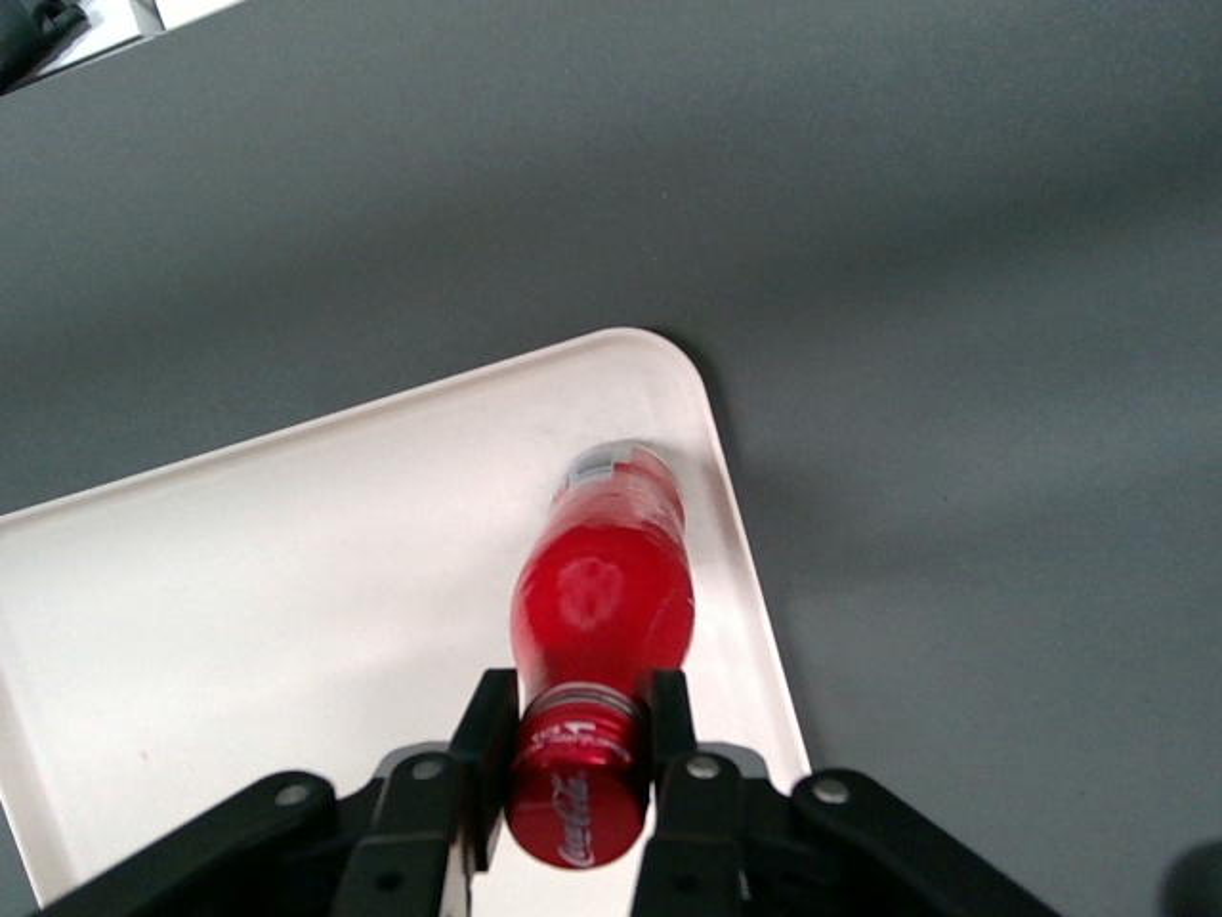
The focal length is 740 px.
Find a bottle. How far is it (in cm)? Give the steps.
Position in the image: (600, 616)
Edges: (513, 653), (683, 656)
Size in the image = sqrt((683 - 513)^2 + (656 - 653)^2) = 170 px
Actual size: about 4.0 cm
Distance = focal length * actual size / size in the image = 740 * 4.0 / 170 = 17.4 cm
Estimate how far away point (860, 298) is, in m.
0.292
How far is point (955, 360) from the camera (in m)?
0.291
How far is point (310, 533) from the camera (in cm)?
32.2
